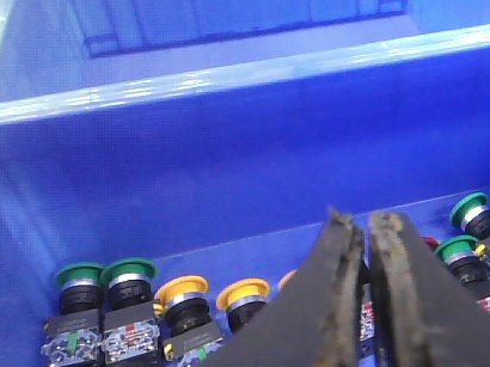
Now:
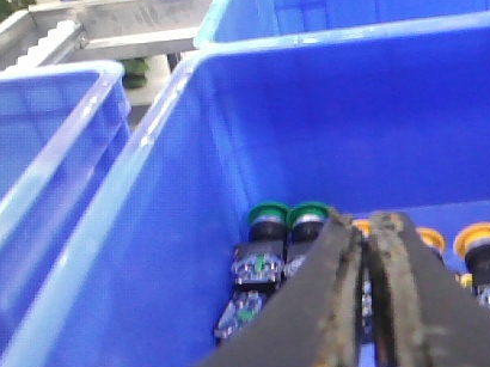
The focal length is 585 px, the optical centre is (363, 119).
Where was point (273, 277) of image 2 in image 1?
[90, 357]
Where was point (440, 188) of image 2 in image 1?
[265, 218]
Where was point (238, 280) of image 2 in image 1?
[50, 364]
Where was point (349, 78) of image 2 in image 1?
[158, 134]
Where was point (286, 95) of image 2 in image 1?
[86, 156]
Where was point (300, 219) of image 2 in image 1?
[116, 279]
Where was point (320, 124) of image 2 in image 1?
[130, 179]
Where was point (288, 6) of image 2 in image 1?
out of view
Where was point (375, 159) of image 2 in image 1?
[195, 203]
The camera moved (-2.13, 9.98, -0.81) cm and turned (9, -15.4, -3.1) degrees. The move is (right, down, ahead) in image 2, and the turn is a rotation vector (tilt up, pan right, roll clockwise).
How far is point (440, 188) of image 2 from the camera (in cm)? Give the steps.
In image 1: (265, 218)
Lens distortion: small
Corrected for the turn = (265, 218) rotated by (-9, 15.4, 3.1) degrees = (415, 314)
Shift in y = 314 − 188 = 126 px
Pixels from centre = 314 − 119 = 195 px
Depth = (focal length × move down − pixels from centre × move ahead) ÷ shift = (585 × 9.98 − 195 × (-0.81)) ÷ 126 = (5838.3 − (-157.95)) ÷ 126 = 5996.25 ÷ 126 = 47.6 cm
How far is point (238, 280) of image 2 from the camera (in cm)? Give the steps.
In image 1: (50, 364)
Lens distortion: small
Corrected for the turn = (50, 364) rotated by (-9, 15.4, 3.1) degrees = (201, 434)
Shift in y = 434 − 280 = 154 px
Pixels from centre = 434 − 119 = 315 px
Depth = (focal length × move down − pixels from centre × move ahead) ÷ shift = (585 × 9.98 − 315 × (-0.81)) ÷ 154 = (5838.3 − (-255.15)) ÷ 154 = 6093.45 ÷ 154 = 39.6 cm
